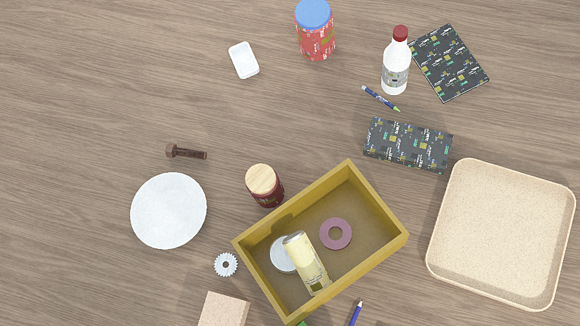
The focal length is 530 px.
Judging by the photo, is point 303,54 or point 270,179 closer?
point 270,179

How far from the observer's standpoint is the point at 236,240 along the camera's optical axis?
108.5 cm

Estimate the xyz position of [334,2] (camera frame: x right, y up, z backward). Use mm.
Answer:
(115, 417, -1380)

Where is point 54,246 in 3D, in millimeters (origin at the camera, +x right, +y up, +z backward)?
(-559, -197, -1259)

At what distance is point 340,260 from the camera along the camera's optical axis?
1162 mm

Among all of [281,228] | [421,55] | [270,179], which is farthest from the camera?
[421,55]

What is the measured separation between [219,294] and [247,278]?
0.078 meters

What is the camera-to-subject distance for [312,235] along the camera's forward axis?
118.8 centimetres

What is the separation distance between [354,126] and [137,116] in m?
0.545

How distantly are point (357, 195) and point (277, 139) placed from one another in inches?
9.28

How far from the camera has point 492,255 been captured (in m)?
1.126

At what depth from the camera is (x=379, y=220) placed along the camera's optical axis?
1.180 m

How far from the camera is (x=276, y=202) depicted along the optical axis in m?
1.188

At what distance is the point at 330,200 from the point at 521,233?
1.356 ft

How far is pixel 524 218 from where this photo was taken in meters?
1.142

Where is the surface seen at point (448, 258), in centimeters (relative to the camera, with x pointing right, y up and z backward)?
(33.8, -20.4, -113.5)

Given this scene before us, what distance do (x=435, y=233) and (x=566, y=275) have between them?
0.272 meters

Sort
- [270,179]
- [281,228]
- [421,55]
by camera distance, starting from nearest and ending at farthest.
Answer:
[270,179] < [281,228] < [421,55]

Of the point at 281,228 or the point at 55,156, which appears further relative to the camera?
the point at 55,156

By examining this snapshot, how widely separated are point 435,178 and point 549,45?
17.07 inches

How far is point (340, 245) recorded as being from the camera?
3.785 ft

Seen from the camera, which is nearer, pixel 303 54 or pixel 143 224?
pixel 143 224

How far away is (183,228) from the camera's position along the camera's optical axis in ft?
4.029
